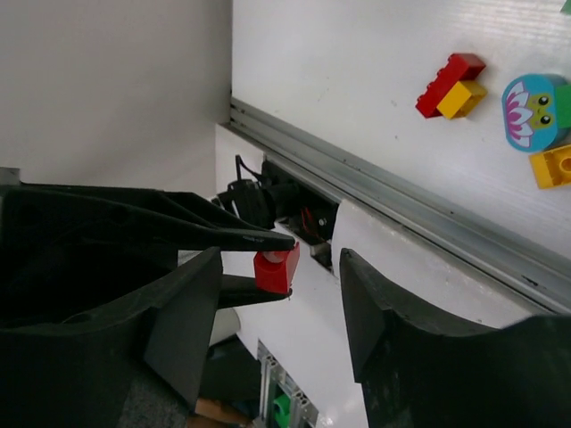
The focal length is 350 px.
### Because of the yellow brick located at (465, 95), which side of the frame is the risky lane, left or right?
right

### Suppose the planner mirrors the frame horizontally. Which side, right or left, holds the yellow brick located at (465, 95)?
left

